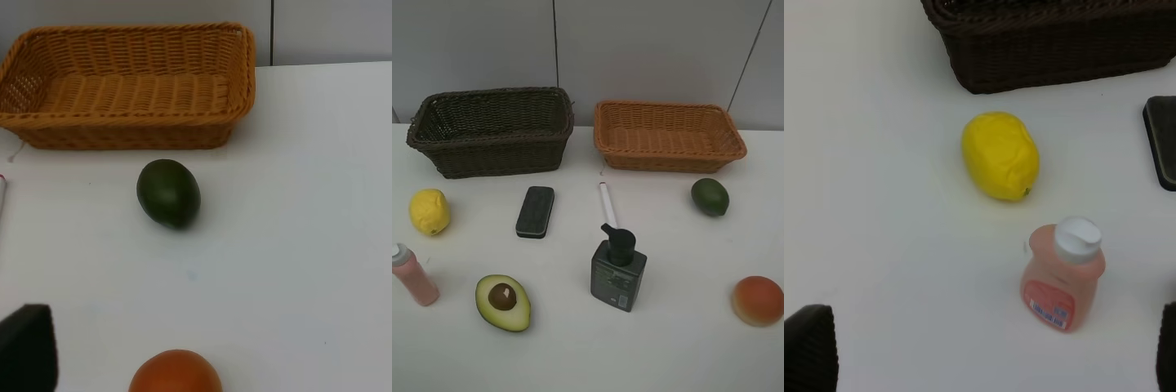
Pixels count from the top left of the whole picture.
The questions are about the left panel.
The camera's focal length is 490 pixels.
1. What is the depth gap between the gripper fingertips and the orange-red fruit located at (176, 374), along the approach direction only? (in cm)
about 16.6 cm
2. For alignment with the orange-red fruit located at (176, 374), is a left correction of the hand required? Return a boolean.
true
